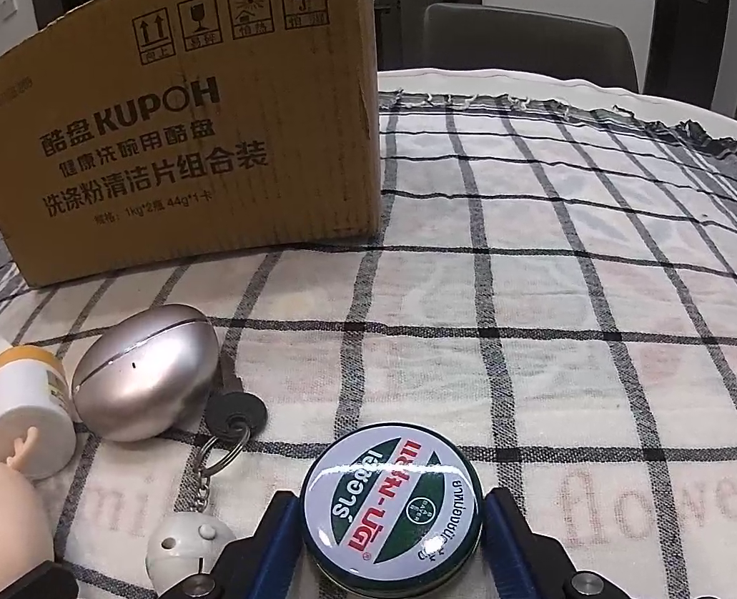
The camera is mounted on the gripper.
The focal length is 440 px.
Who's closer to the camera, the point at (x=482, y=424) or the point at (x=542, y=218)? the point at (x=482, y=424)
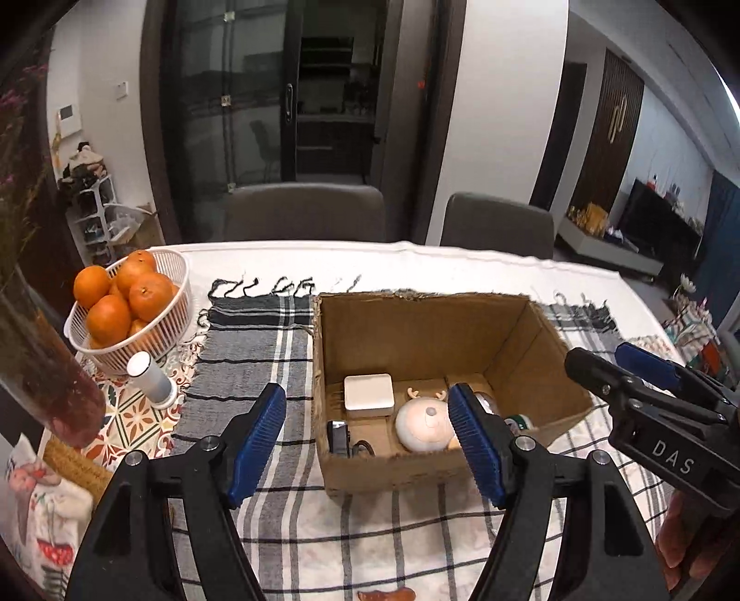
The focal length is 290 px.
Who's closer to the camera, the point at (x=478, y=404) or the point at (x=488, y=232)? the point at (x=478, y=404)
